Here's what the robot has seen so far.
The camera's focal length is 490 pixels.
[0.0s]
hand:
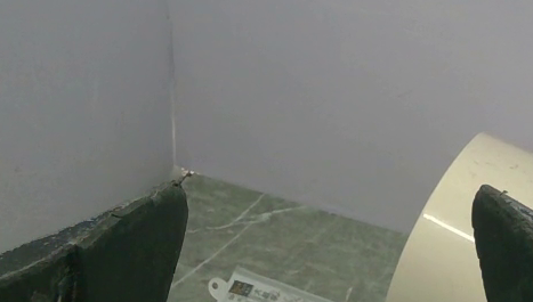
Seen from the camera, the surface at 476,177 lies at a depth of 16.7 in.
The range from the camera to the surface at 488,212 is 5.0 in.
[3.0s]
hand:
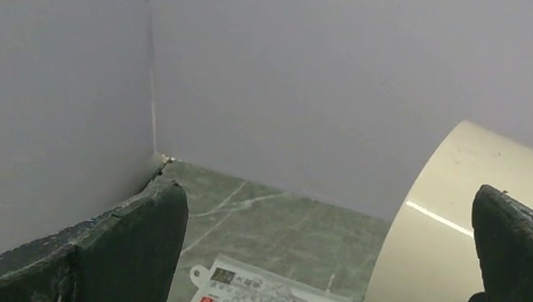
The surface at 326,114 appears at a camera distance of 25.8 in.
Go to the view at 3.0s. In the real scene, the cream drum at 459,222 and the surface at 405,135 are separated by 9.5 in, point to point.
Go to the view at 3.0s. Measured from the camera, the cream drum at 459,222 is 15.7 in away.
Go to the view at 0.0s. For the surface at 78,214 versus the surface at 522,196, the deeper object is the surface at 78,214.
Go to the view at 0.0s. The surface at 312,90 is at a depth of 25.4 in.
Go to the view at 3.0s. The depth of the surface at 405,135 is 24.7 in.
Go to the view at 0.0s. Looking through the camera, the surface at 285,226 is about 27.8 in away.
